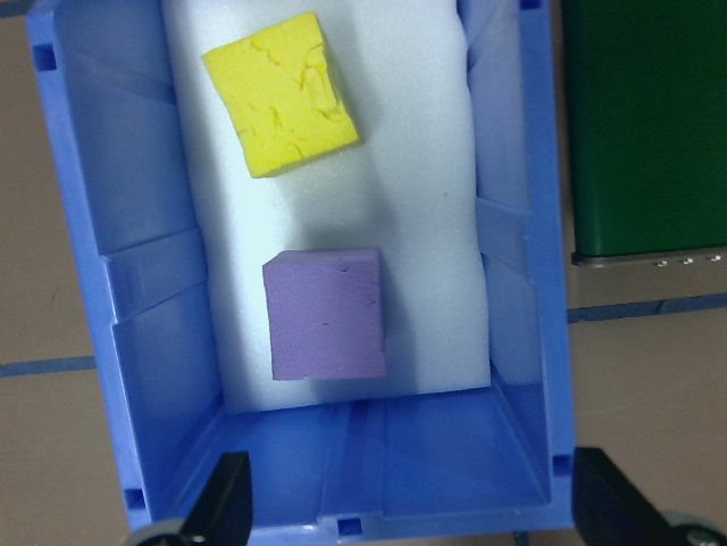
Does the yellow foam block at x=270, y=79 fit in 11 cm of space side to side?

Yes.

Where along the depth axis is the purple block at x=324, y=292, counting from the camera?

26.3 cm.

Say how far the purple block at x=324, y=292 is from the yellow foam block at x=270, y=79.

10.4 cm.

